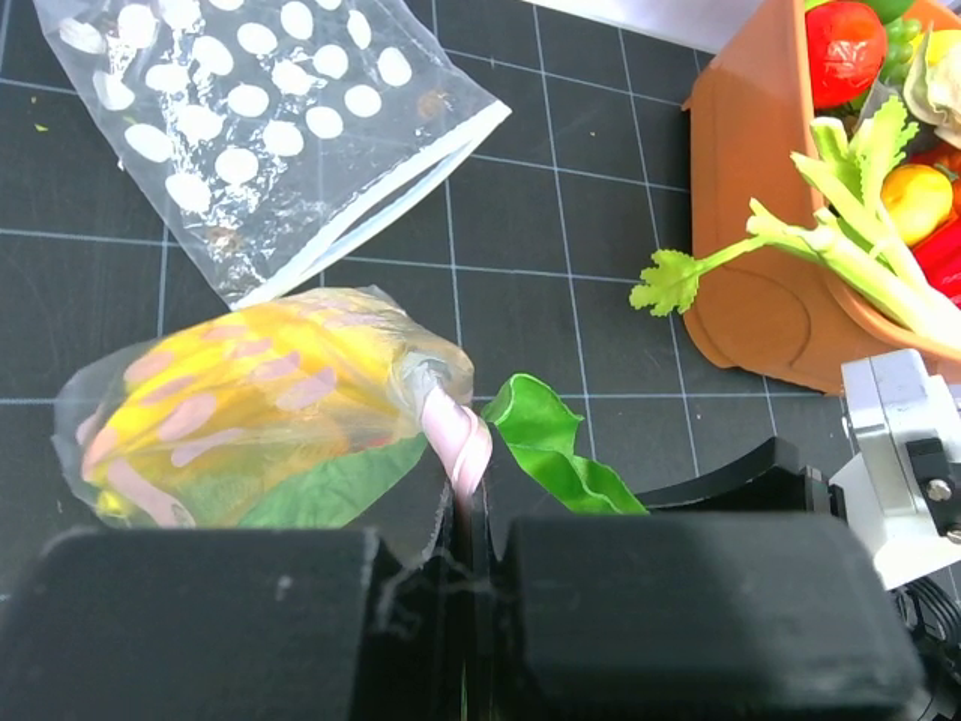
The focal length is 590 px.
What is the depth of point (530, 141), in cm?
54.1
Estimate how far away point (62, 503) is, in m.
0.335
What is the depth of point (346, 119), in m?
0.470
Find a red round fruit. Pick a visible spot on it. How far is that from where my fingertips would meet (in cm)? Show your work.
Where the fingertips would meet: at (468, 436), depth ≈ 14.9 cm
Red round fruit: at (846, 30), depth ≈ 45.3 cm
Ahead = object depth − fingertip depth = 45.3 − 14.9 = 30.4 cm
Right of the fingertips ≈ 28.6 cm
Down from the fingertips ≈ -27.7 cm
Total distance = √(ahead² + right² + down²) = √(30.4² + 28.6² + (-27.7)²) = 50.1 cm
